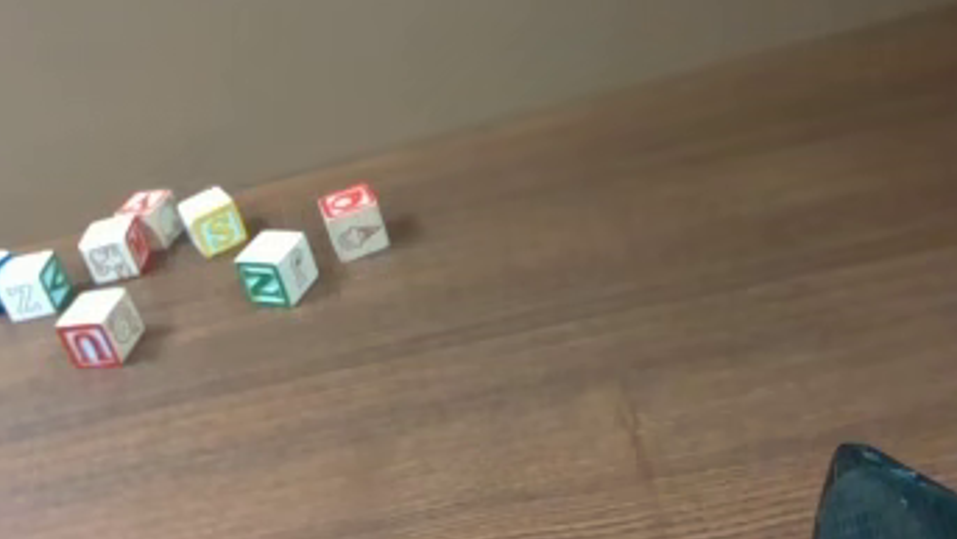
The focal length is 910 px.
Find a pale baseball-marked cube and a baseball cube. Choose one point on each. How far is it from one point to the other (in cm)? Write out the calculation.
Pale baseball-marked cube: at (274, 263), depth ≈ 47.6 cm
Baseball cube: at (350, 208), depth ≈ 50.1 cm
Gap in the image plane ≈ 4.8 cm
Depth gap = 50.1 − 47.6 = 2.5 cm
Straight-line distance = √(gap in the image plane² + depth gap²) = √(4.8² + 2.5²) = 5.4 cm
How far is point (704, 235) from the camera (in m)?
0.44
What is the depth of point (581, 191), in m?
0.51
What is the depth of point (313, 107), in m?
0.62
